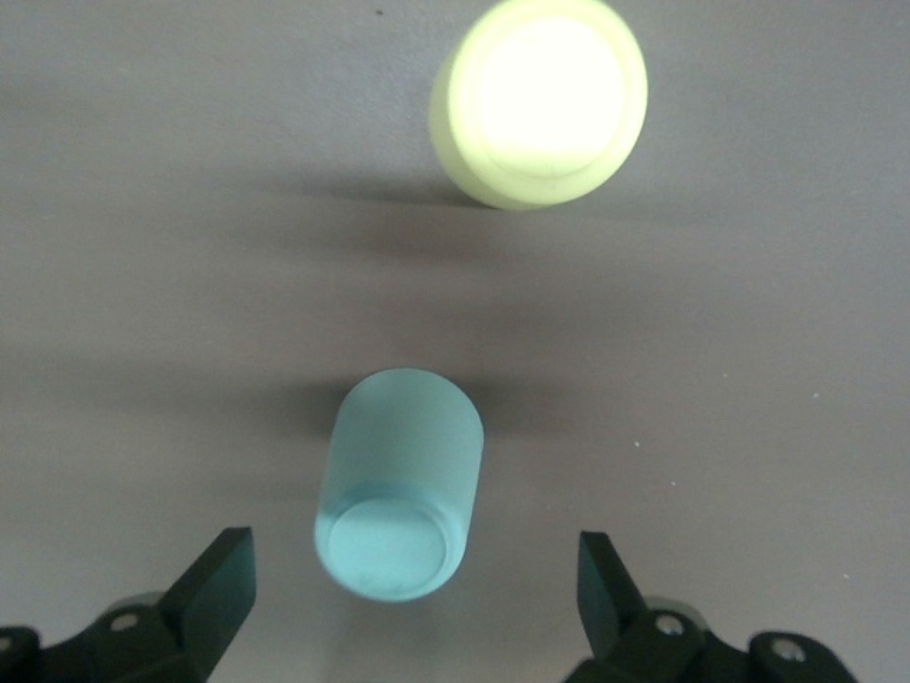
how far to strafe and how far to raise or lower to aim at the light blue cup at (x=400, y=484)
Use inches. Just the number. Positive means left and down.
[+0.4, -0.2]
How far forward is the light blue cup at (x=400, y=484), measured from the fingertips along where the gripper points? Use inches. Just the number.
1.3
